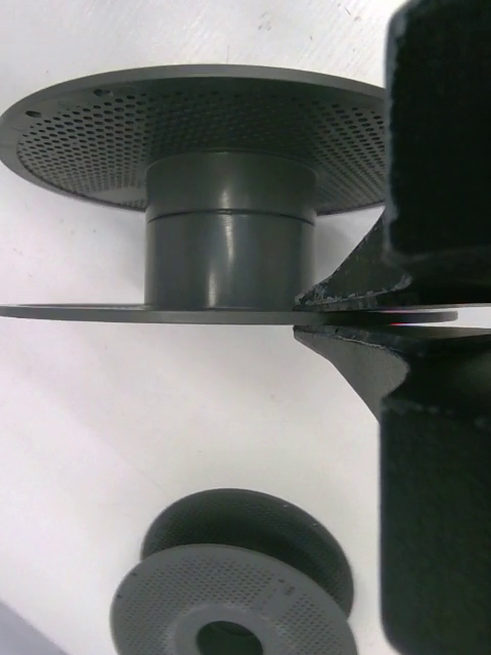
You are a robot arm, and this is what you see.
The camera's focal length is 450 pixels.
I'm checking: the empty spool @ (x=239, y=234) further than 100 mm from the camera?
Yes
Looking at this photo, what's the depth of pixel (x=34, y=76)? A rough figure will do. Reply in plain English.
Somewhere near 305 mm.
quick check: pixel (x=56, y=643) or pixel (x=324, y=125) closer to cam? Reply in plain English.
That would be pixel (x=324, y=125).
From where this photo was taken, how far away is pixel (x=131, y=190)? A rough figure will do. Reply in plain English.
Close to 205 mm.
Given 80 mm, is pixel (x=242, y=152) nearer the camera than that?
No
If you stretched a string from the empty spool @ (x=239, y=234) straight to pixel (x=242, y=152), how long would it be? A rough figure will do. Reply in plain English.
It's about 31 mm.
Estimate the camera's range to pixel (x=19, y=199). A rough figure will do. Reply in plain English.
That's 338 mm.
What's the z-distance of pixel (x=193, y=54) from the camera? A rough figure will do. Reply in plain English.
282 mm from the camera.
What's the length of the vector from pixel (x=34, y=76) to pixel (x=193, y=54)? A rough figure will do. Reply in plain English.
Roughly 118 mm in a straight line.
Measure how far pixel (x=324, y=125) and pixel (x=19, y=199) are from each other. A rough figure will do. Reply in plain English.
That's roughly 281 mm.
